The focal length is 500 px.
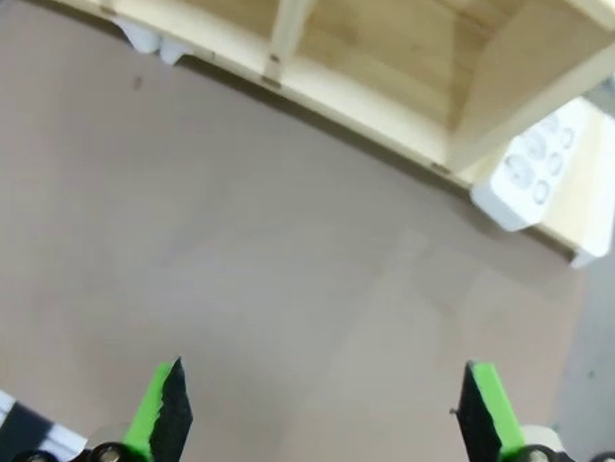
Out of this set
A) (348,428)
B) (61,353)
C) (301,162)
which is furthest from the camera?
(301,162)

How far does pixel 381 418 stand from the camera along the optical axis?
494 millimetres

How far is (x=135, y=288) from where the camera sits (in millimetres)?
472

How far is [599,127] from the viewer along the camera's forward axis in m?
0.565

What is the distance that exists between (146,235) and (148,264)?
0.096ft

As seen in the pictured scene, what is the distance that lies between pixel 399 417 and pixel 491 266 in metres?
0.201

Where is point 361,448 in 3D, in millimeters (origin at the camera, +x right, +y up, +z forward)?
(57, -225, 484)

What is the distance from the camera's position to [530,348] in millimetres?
542

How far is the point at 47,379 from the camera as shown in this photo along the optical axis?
0.436 metres

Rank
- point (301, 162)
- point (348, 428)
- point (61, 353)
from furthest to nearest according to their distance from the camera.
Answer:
point (301, 162), point (348, 428), point (61, 353)

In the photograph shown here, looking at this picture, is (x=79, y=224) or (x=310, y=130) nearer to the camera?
(x=79, y=224)

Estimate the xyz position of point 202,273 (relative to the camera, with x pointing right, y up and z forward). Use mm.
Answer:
(-105, -42, 489)

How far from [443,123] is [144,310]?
35.5cm

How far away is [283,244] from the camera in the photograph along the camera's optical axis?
51.1 centimetres

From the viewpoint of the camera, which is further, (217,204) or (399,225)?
(399,225)

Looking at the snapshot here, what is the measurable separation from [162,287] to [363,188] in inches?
9.30

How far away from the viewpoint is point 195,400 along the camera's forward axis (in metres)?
0.463

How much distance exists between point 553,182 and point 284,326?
0.318 meters

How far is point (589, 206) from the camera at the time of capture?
0.536 meters

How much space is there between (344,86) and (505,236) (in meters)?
0.262

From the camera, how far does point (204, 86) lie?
527mm

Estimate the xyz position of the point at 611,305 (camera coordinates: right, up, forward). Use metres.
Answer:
(1.138, -0.276, 1.622)

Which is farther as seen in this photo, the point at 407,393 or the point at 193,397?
the point at 407,393
